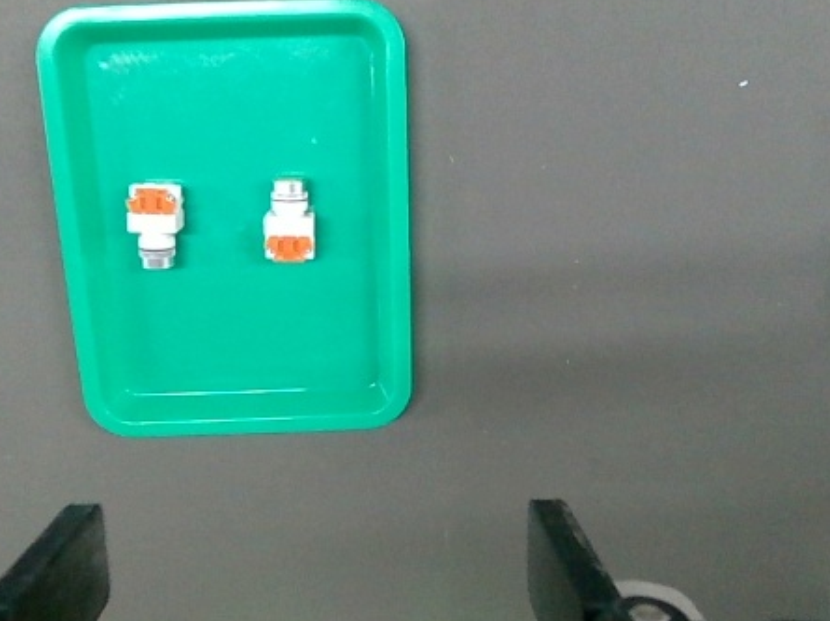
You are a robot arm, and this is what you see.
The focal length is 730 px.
Across, is the green tray bigger than 10 cm? Yes or no?
Answer:
yes
